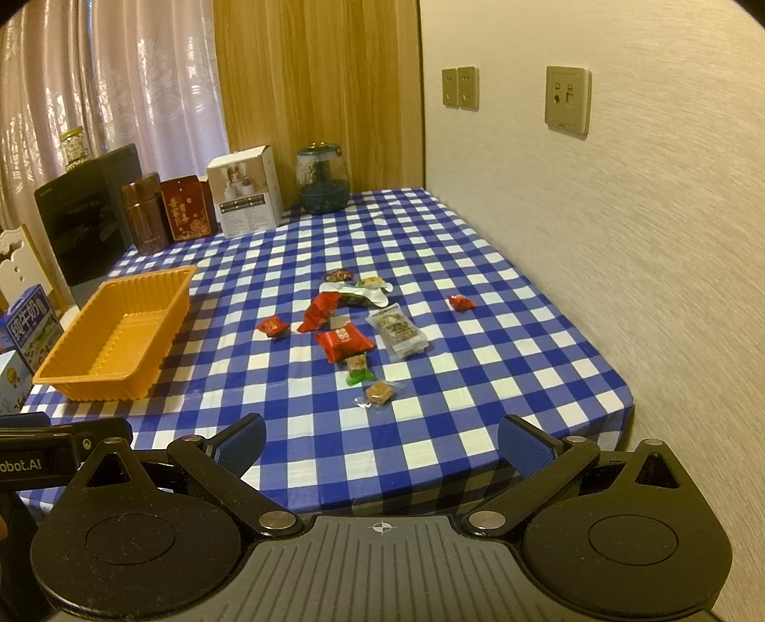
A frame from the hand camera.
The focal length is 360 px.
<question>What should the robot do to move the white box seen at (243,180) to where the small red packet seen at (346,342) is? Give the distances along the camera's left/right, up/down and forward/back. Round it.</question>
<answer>27cm right, 35cm down and 29cm back</answer>
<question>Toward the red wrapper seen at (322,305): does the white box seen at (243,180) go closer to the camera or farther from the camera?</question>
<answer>closer</answer>
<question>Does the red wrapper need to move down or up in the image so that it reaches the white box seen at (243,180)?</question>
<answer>up</answer>
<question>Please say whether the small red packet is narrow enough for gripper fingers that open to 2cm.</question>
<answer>no</answer>
